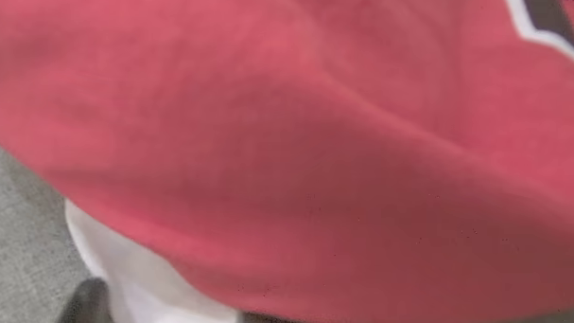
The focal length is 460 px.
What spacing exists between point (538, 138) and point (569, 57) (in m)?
0.016

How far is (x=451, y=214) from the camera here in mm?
72

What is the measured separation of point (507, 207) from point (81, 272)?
84 millimetres

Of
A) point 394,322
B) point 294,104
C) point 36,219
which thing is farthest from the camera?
point 36,219

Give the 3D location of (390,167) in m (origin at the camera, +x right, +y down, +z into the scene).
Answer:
(0.013, 0.001, 0.068)

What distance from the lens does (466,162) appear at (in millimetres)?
69

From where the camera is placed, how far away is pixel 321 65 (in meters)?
0.067

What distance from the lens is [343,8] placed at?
0.246 ft

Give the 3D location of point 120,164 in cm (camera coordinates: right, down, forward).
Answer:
(-2.7, 0.0, 7.3)

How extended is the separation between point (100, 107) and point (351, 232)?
43 millimetres

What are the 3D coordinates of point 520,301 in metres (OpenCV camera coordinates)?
(0.037, 0.023, 0.082)

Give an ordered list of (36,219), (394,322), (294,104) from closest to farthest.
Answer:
(294,104) → (394,322) → (36,219)

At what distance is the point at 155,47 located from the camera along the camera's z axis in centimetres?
6.5

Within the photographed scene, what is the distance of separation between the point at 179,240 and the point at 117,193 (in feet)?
0.045

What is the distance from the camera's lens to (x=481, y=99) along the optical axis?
96mm

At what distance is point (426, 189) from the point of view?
0.229ft

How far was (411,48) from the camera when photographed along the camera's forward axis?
0.275 feet

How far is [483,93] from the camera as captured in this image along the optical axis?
97 mm

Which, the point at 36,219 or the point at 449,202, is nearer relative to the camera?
the point at 449,202

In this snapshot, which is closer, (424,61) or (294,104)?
(294,104)

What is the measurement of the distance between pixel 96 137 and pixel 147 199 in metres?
0.013

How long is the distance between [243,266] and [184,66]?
0.112 ft

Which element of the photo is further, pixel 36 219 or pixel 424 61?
pixel 36 219
